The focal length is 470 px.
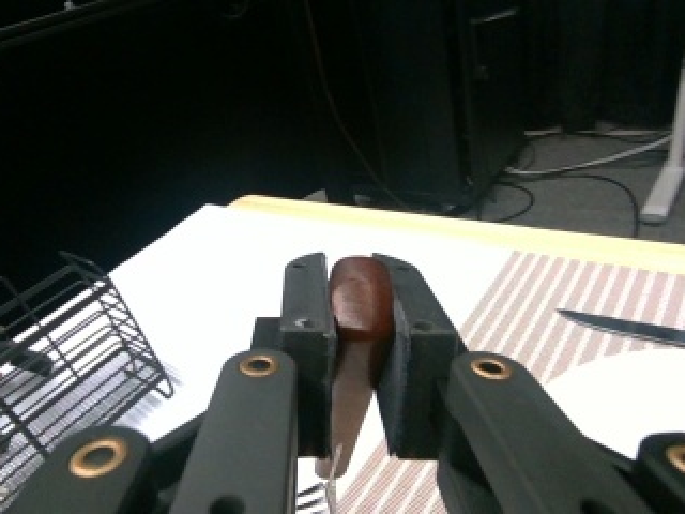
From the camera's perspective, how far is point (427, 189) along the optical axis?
1.782 meters

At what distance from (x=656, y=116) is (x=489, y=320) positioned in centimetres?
217.6

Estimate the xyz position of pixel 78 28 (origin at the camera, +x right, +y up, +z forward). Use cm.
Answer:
(-61.6, 53.2, 102.7)

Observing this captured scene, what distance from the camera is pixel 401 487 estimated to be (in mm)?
295

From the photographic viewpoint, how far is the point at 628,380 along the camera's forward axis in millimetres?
289

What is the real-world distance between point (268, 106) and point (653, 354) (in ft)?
4.866

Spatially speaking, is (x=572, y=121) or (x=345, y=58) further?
(x=572, y=121)

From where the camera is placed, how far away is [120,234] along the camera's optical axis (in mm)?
1207

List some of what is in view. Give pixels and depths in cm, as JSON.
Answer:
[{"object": "brown wooden handle", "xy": [360, 281], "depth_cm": 9.1}, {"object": "knife", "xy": [651, 333], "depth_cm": 35.3}]

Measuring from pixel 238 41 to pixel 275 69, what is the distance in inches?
7.15

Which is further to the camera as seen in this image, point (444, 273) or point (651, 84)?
point (651, 84)

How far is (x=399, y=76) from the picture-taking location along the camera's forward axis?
1.567m

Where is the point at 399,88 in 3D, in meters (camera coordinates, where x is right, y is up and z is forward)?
(0.188, 0.567, 1.591)

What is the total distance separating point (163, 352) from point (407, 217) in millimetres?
331

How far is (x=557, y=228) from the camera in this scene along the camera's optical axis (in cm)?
168.1

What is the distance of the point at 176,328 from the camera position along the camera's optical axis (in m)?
0.488

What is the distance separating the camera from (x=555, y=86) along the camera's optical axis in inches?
87.02

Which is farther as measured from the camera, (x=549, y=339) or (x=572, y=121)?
(x=572, y=121)
